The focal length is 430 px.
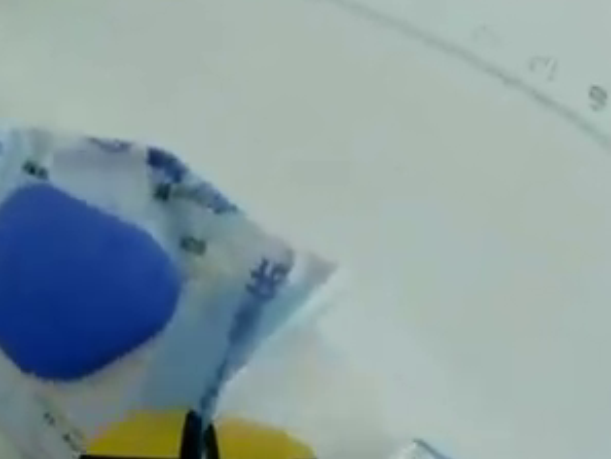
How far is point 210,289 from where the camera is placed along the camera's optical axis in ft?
0.532

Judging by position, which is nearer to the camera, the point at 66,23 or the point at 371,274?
the point at 371,274

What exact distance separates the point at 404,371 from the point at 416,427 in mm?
23

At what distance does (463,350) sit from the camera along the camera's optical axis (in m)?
0.165

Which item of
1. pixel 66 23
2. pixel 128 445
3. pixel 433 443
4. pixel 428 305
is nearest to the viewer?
pixel 128 445

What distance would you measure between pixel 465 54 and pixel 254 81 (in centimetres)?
13.8

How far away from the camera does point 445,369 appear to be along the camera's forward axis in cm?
16.2

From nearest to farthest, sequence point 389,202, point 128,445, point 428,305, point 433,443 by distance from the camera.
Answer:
1. point 128,445
2. point 433,443
3. point 428,305
4. point 389,202

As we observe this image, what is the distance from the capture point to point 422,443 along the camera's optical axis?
14.7cm

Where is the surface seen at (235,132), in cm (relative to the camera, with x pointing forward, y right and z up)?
(22.6, -3.6, 5.1)

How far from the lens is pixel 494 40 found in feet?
0.853

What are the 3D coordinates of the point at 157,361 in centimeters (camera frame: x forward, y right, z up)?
(14.5, -5.1, -4.8)

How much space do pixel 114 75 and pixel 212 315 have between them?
19.5 cm

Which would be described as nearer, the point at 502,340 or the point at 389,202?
the point at 502,340

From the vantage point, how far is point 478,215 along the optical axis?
0.641 feet

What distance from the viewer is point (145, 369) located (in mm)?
142

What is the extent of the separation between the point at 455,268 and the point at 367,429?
0.250 feet

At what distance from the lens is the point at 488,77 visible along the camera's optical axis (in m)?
0.242

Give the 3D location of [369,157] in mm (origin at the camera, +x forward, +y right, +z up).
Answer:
(213, 32, 35)

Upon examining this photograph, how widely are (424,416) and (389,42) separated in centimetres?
21.5

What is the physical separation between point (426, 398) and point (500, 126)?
0.148m

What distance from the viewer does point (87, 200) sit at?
0.578 ft
